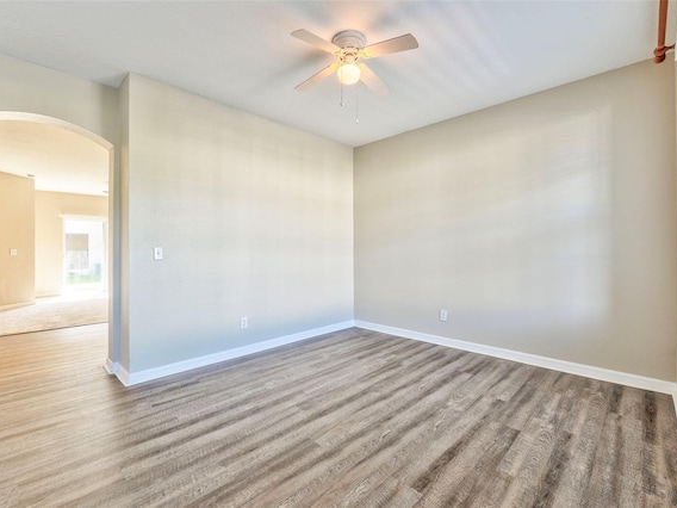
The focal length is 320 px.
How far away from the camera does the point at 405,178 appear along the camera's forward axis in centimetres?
434

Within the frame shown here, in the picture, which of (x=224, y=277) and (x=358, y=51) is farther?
(x=224, y=277)

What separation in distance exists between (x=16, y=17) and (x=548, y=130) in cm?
436

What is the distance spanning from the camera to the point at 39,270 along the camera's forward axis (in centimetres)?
820

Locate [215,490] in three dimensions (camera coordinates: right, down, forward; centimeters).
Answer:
(-61, 117, 160)

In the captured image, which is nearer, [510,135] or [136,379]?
[136,379]

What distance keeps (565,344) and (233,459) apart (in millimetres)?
3075

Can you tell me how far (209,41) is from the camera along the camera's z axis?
2440 mm

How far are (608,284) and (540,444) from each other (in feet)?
5.67

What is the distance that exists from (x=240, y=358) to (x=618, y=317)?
3.66m

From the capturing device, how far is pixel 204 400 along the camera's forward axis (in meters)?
2.56

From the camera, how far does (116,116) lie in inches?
123

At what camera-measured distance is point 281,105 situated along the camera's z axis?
353cm

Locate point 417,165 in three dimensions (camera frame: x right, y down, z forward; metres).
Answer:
(1.05, -1.17, 4.22)

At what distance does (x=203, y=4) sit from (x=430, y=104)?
7.70ft

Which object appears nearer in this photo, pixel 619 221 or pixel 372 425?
pixel 372 425

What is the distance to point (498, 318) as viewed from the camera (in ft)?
11.6

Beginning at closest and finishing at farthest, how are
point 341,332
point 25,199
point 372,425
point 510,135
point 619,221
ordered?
1. point 372,425
2. point 619,221
3. point 510,135
4. point 341,332
5. point 25,199

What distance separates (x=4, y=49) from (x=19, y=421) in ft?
9.01

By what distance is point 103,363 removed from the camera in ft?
11.1

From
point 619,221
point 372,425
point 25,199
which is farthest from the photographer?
point 25,199

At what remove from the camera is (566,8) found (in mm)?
2085

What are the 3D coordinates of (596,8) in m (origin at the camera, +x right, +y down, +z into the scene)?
(1.68, -1.60, 2.08)
